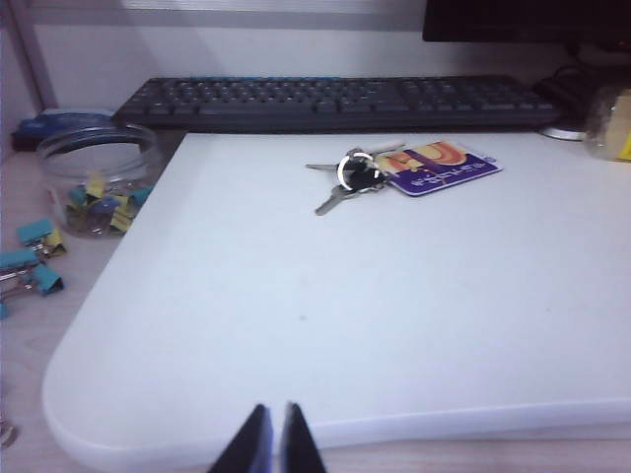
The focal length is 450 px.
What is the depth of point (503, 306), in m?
0.25
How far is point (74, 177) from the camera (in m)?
0.38
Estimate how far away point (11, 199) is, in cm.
43.8
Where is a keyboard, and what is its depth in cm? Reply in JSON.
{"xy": [487, 102], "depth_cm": 45.9}
